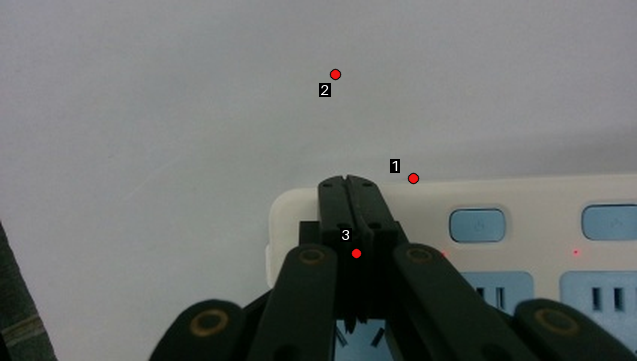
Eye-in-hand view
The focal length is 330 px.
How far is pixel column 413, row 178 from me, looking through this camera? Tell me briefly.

143 millimetres.

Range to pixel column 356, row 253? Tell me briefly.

That's 77 millimetres.

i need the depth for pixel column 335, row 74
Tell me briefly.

Somewhere near 148 millimetres.

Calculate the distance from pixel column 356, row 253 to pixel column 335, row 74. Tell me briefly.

approx 96 millimetres

